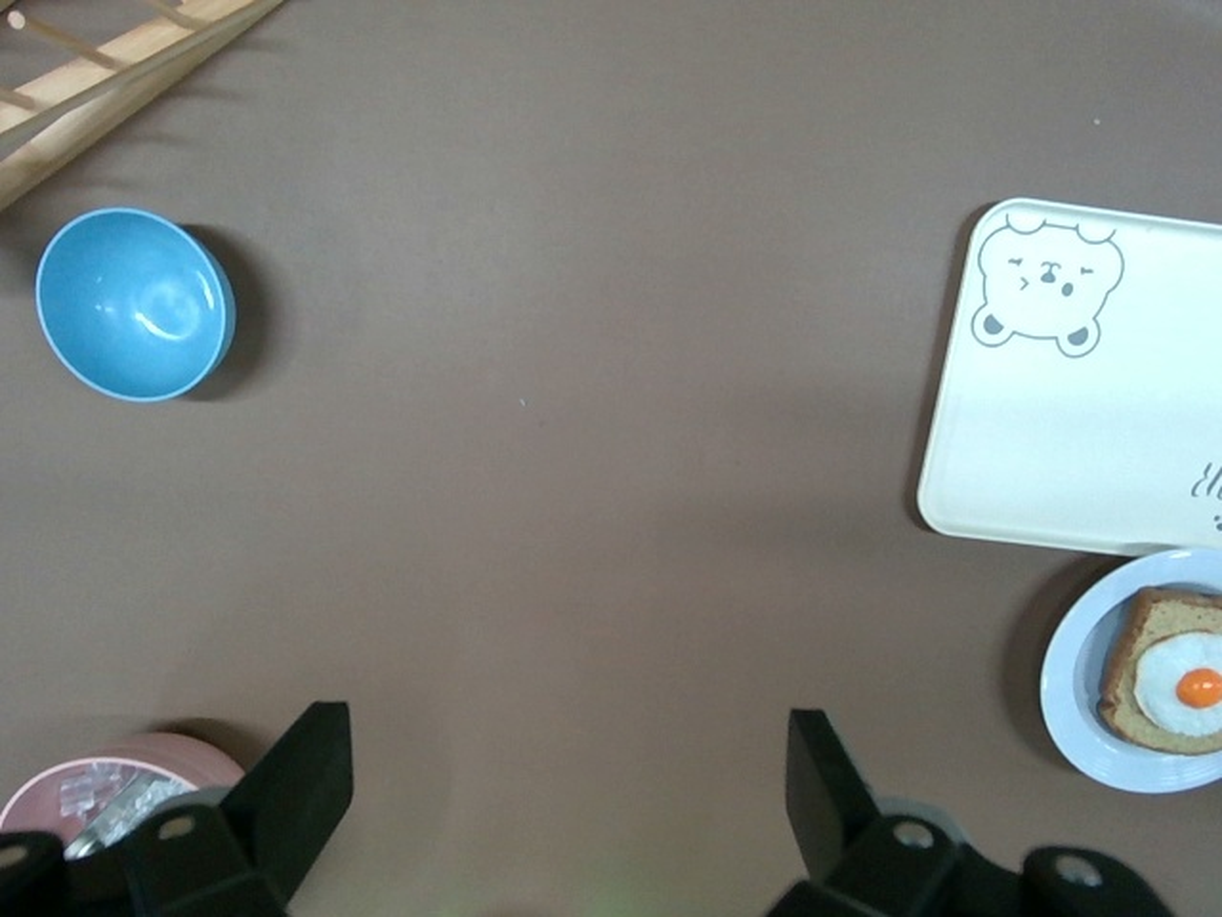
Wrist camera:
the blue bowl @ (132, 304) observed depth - 0.561 m
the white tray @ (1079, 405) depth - 0.594 m
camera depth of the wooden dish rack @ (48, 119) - 0.509 m
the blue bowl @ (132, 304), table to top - 0.048 m
